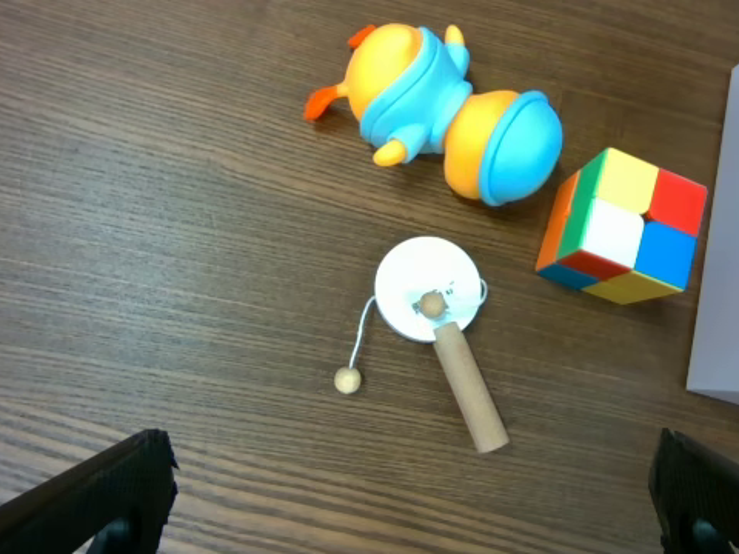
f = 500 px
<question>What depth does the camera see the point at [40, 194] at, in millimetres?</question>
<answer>The point at [40, 194] is at a depth of 243 millimetres.</answer>
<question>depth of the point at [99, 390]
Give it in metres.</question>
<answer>Looking through the camera, the point at [99, 390] is about 0.228 metres away.</answer>
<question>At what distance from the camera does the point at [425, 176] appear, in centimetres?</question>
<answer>From the viewpoint of this photo, the point at [425, 176] is 25.4 centimetres away.</answer>
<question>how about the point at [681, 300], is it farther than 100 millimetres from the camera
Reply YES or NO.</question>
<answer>YES.</answer>
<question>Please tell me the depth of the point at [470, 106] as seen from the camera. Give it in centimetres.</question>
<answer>Looking through the camera, the point at [470, 106] is about 22.2 centimetres away.</answer>
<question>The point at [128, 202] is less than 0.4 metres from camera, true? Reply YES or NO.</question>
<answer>YES.</answer>
